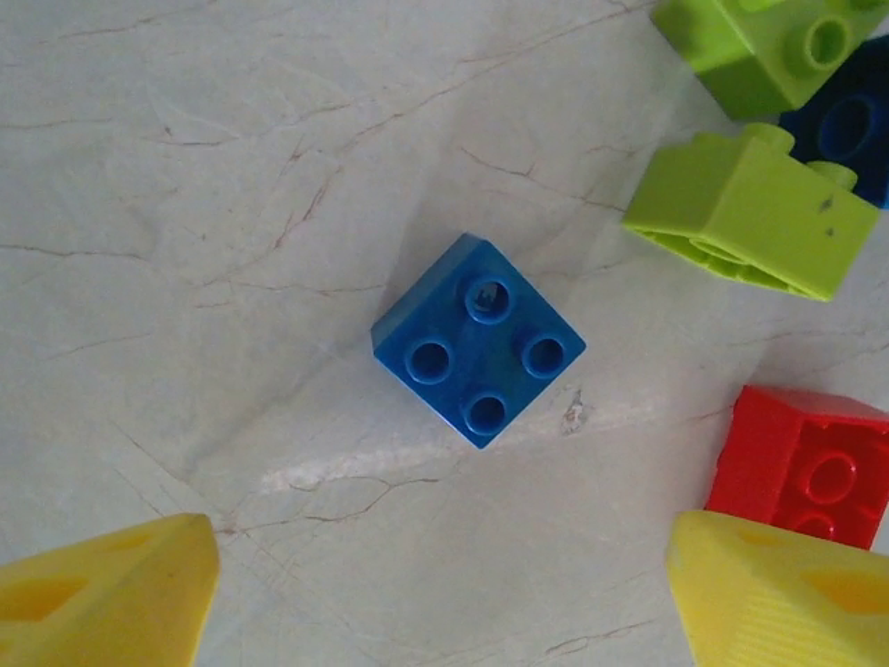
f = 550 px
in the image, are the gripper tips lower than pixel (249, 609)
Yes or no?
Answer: no
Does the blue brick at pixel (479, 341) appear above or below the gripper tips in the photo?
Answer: above
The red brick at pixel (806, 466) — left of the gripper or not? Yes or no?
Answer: no
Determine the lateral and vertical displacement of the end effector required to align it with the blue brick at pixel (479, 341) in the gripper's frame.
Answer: 0.8 cm right, then 2.5 cm up
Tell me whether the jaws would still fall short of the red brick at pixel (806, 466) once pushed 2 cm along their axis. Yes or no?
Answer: yes
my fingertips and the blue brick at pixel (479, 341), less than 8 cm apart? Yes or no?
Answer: yes
